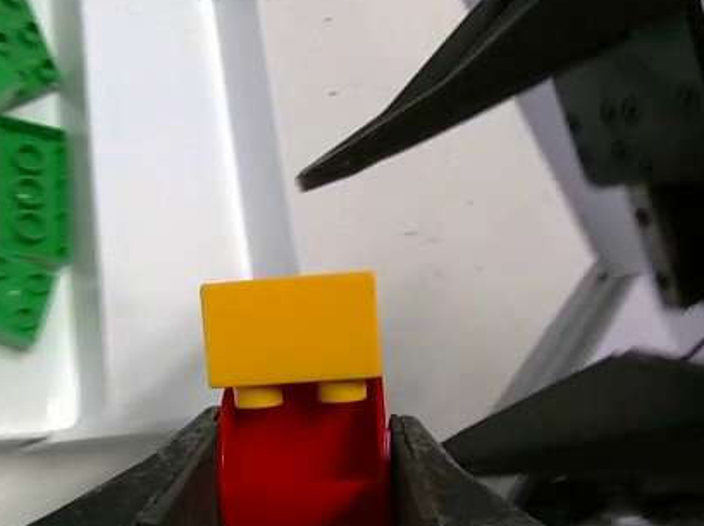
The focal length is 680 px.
A curtain drawn across the picture starting from the left side would cover which first, the yellow lego at x=298, y=329 or the green lego at x=7, y=294?
Answer: the green lego
Numbering the items starting from the image's right edge, which gets number 1, the green lego at x=7, y=294 or the yellow lego at x=298, y=329?
Answer: the yellow lego
If this photo were flipped upside down, would the red lego at x=305, y=492 appear above the green lego at x=7, y=294?
Answer: yes
If fog creeps into the image from the top edge, which of the green lego at x=7, y=294 or the red lego at x=305, y=492 is swallowed first?
Answer: the green lego
